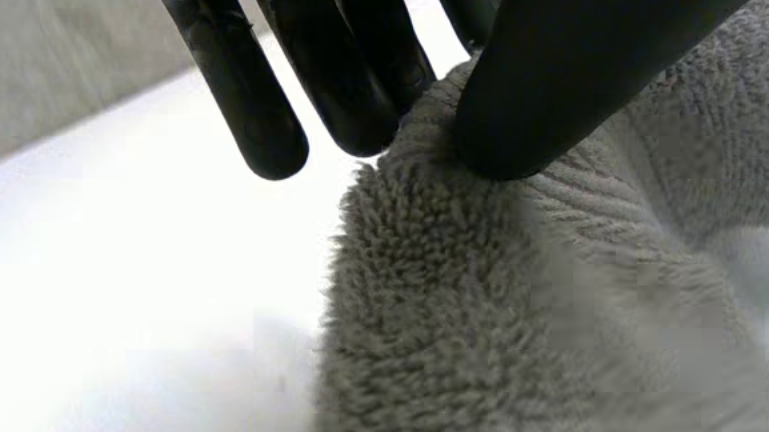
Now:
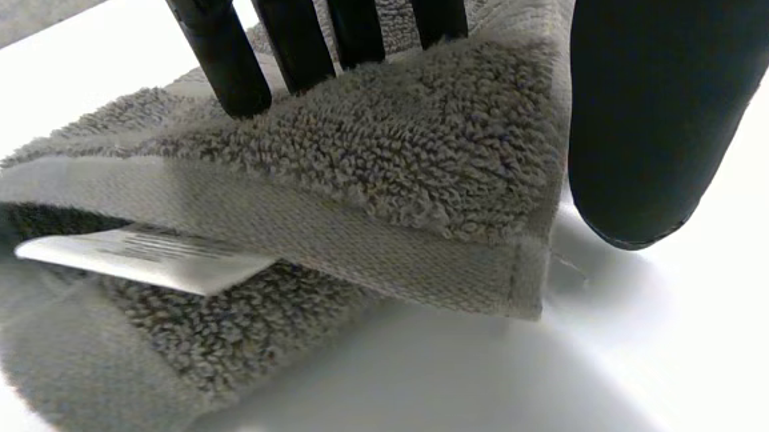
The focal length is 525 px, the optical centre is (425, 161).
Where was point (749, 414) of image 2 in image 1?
out of view
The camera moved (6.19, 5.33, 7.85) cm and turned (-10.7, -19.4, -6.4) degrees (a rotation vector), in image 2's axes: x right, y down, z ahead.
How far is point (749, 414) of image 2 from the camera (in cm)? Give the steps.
In image 1: out of view, so can't triangulate
Depth by eye ~ 18.7 cm
